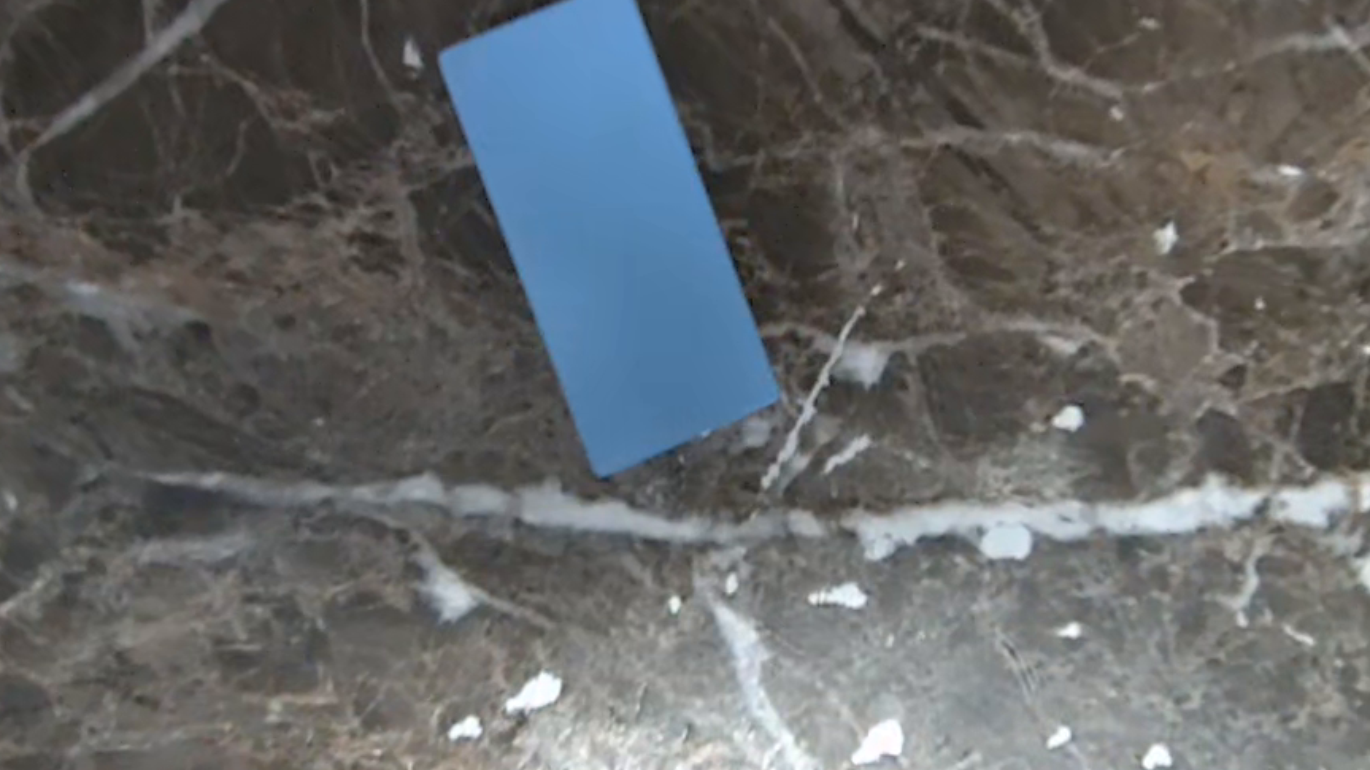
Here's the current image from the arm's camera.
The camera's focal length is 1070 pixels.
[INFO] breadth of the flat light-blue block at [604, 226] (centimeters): 3
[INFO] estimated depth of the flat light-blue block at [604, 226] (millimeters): 150
